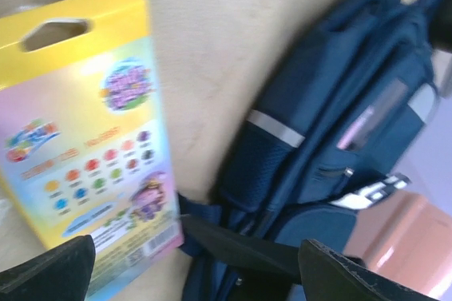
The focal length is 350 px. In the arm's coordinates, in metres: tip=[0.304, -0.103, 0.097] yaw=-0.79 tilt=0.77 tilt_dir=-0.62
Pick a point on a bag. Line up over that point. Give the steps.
Bag: at (339, 116)
Where the gripper would land: (106, 165)
Gap right in the image: about 0.201 m
Gap up in the image: about -0.034 m, after correcting for the viewing angle (in raw pixels, the point is above the landing spot)
Image right, in the arm's axes = (cos(yaw), sin(yaw)) = (cos(-0.79), sin(-0.79)) = (0.704, -0.710)
Image up, in the arm's axes = (-sin(yaw), cos(yaw)) = (0.710, 0.704)
Move = gap right * image right + gap up * image up = 0.201 * (0.704, -0.710) + (-0.034) * (0.710, 0.704) = (0.117, -0.167) m
New position = tip + move = (0.304, -0.103) + (0.117, -0.167) = (0.421, -0.270) m
Length of the move = sqrt(0.117^2 + (-0.167)^2) = 0.204 m
Lined up already (within 0.02 m)? 0.204 >= 0.02, so no
